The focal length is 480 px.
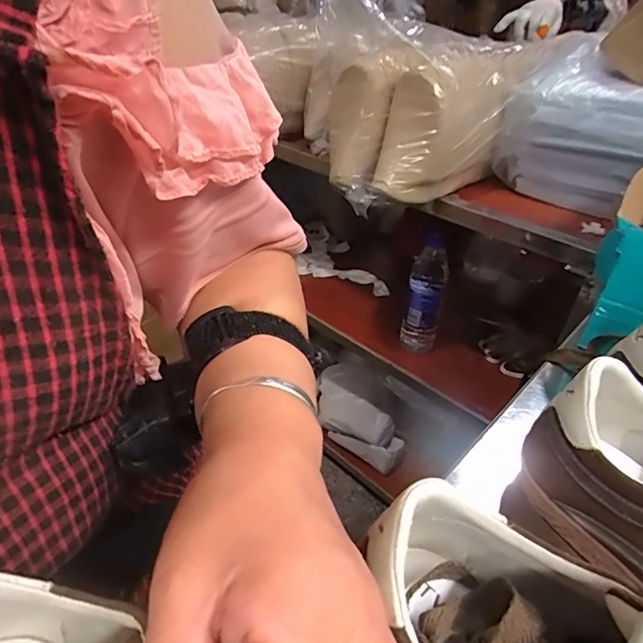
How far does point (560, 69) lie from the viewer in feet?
2.189

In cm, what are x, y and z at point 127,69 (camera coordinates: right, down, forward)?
(-6.3, -8.1, 15.5)

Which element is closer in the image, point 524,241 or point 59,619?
point 59,619

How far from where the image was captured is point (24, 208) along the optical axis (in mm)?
152

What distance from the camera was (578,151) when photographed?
588 mm

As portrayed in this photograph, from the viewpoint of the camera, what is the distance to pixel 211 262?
260 millimetres

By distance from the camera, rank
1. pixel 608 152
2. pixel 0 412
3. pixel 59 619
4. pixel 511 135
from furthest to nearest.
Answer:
1. pixel 511 135
2. pixel 608 152
3. pixel 59 619
4. pixel 0 412

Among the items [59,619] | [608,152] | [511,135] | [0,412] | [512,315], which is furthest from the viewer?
[512,315]

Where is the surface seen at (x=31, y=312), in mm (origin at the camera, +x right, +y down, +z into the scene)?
(-97, -3, 160)

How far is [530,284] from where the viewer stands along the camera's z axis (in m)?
0.965

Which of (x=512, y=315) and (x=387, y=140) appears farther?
(x=512, y=315)

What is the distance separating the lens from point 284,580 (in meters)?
0.123

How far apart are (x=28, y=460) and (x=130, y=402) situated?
0.202 ft

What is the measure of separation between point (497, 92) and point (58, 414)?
2.250 feet

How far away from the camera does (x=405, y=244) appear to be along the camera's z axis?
3.998 feet

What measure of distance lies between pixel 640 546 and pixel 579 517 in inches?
1.11

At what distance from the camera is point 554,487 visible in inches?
9.93

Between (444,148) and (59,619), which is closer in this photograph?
(59,619)

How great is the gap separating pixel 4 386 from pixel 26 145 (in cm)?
7.8

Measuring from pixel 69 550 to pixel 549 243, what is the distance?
563 mm

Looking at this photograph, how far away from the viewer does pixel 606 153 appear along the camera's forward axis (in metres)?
0.567

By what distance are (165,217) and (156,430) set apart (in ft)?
0.334

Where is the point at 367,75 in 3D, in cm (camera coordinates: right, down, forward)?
(5.5, -29.6, 57.5)
